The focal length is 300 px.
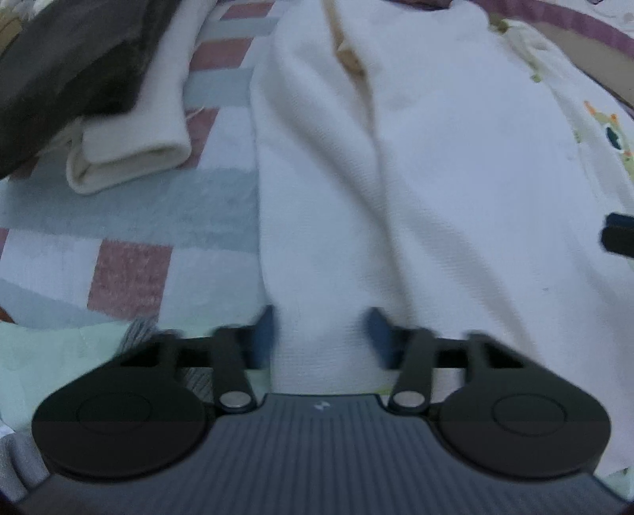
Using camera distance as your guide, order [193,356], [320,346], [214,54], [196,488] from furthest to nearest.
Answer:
[214,54]
[320,346]
[193,356]
[196,488]

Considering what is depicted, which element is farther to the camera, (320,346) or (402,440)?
(320,346)

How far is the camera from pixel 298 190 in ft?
0.574

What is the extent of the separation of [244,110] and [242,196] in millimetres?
79

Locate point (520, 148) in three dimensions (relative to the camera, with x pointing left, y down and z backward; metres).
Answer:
(-0.160, -0.086, -0.191)

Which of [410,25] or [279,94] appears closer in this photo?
[279,94]

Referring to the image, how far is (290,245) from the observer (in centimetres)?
16.2

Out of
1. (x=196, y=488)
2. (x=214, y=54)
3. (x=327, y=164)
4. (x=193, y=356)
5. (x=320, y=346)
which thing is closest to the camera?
(x=196, y=488)

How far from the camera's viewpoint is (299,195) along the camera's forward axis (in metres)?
0.174

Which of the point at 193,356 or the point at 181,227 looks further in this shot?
the point at 181,227

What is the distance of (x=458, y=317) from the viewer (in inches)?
5.52

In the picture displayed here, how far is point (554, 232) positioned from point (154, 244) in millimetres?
270

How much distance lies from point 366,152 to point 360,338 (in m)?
0.108

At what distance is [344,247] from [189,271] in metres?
0.088

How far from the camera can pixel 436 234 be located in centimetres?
15.4

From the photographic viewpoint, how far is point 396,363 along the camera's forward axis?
0.096 meters

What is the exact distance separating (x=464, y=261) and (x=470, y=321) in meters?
0.033

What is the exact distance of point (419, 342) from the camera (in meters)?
0.090

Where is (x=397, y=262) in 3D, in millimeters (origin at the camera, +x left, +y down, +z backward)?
(-38, 5, -153)

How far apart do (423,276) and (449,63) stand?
21.3 cm

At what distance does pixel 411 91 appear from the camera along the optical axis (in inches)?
7.71

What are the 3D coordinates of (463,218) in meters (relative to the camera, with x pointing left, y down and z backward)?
(-0.082, -0.020, -0.159)

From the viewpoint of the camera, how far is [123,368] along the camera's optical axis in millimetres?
64
